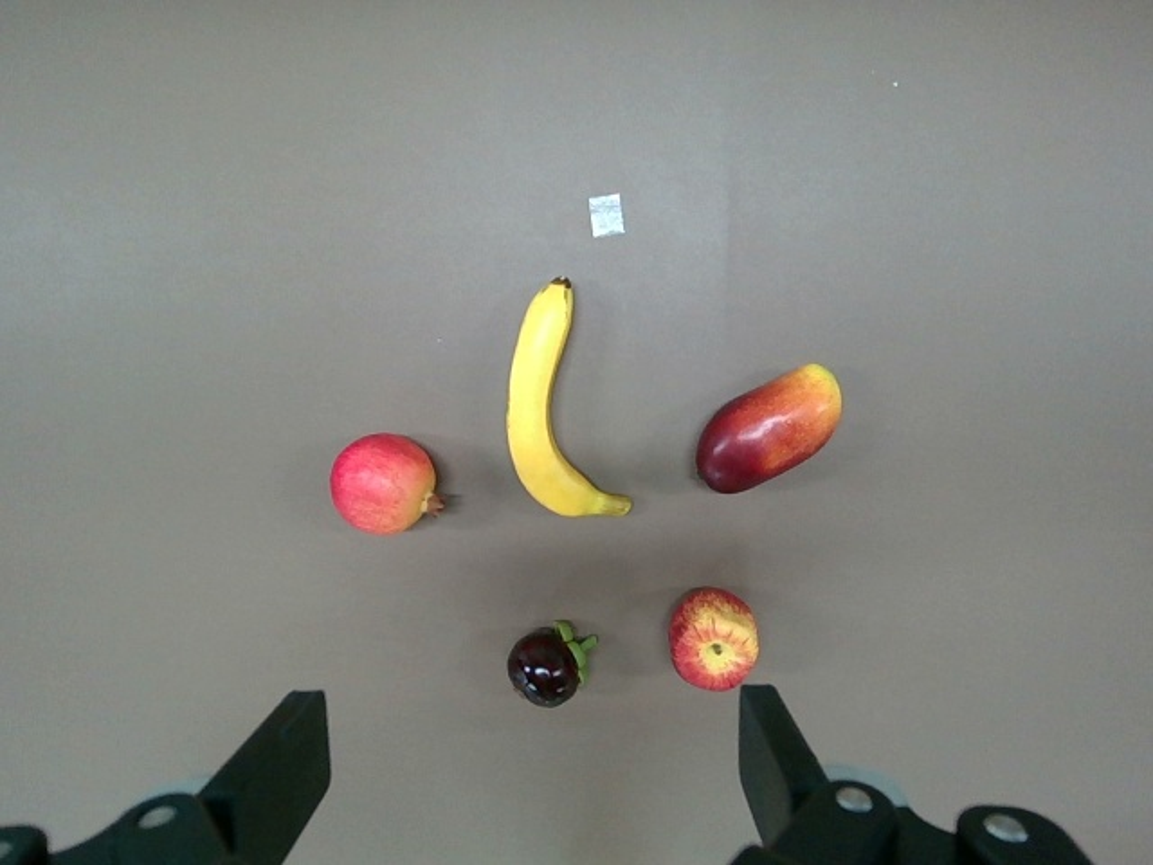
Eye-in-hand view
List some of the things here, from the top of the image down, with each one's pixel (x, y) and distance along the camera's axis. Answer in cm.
1. white paper tag: [606, 211]; 53.0 cm
2. red apple: [770, 429]; 49.6 cm
3. yellow banana: [543, 469]; 53.8 cm
4. red apple: [381, 483]; 51.1 cm
5. red apple: [714, 646]; 52.2 cm

